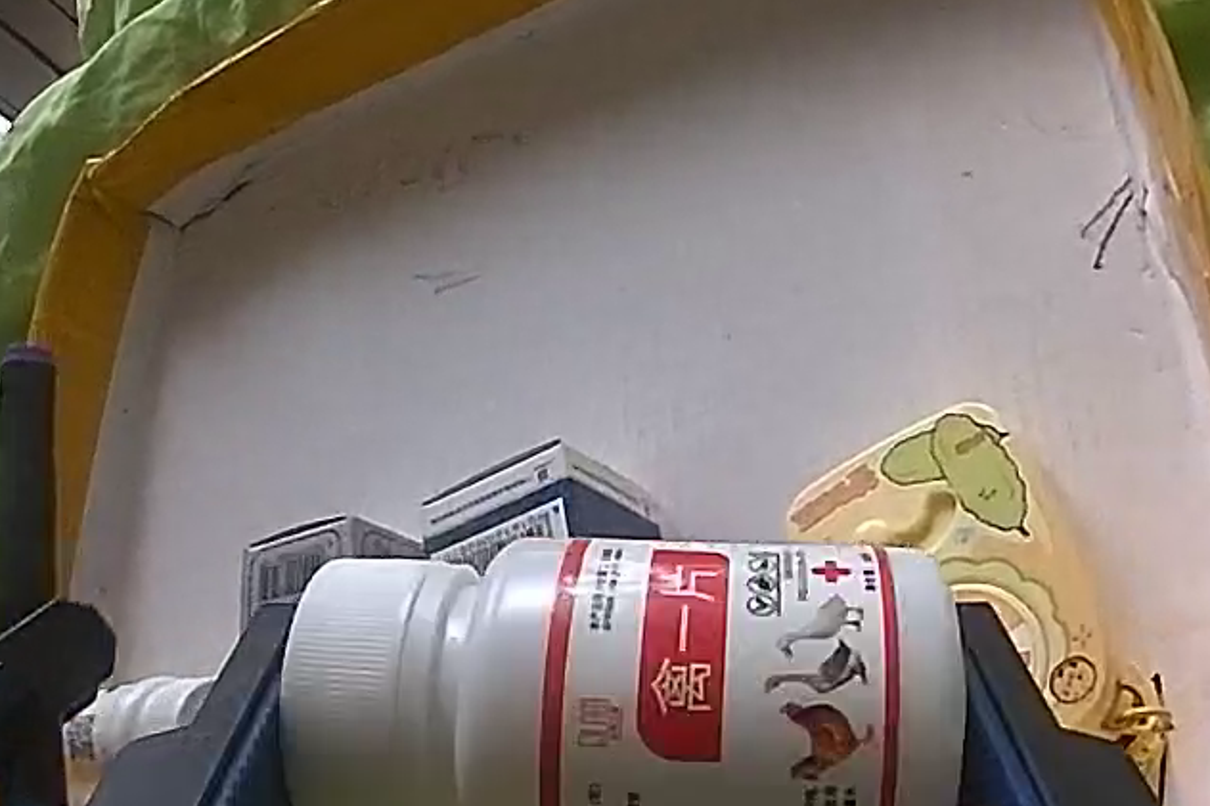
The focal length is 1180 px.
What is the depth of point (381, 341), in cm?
30.3
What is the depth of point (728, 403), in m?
0.237
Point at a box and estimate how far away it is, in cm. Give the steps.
Position in the image: (544, 494)
Edge pixels: (425, 521), (634, 484)
Size in the image = sqrt((634 - 425)**2 + (521 - 484)**2) = 212 px
Actual size ~ 4.1 cm
Depth = focal length * actual size / size in the image = 1180 * 4.1 / 212 = 22.8 cm
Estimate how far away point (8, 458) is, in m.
0.221
